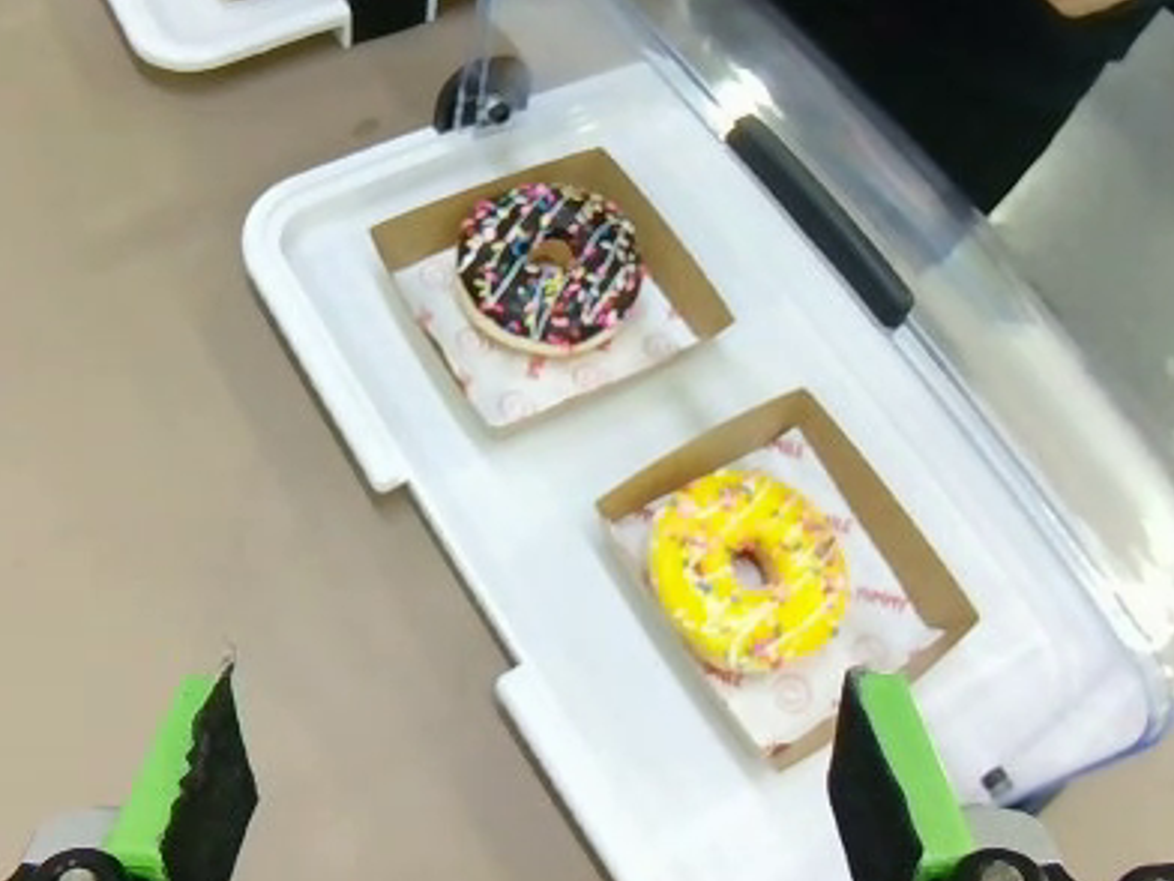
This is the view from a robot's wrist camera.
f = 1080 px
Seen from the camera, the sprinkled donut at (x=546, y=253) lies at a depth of 0.530m.
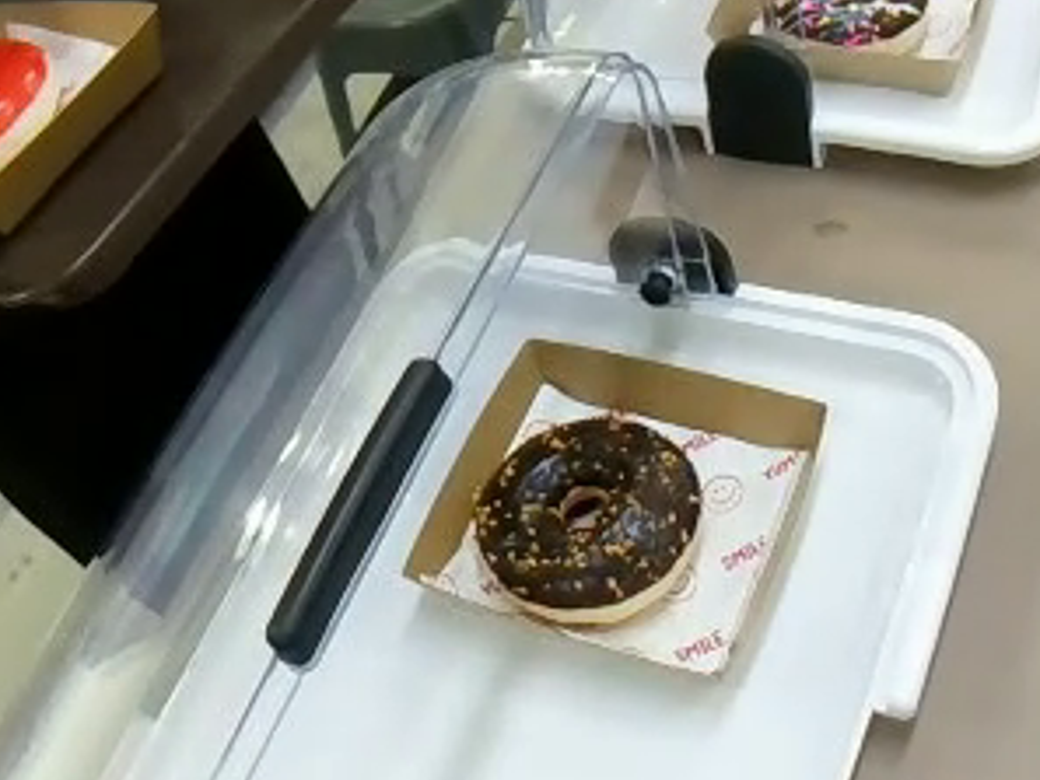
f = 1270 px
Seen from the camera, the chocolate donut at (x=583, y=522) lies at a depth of 0.511m.
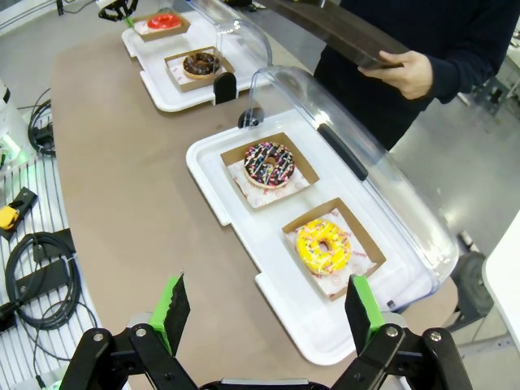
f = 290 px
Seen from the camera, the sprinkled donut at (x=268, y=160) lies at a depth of 0.530m.
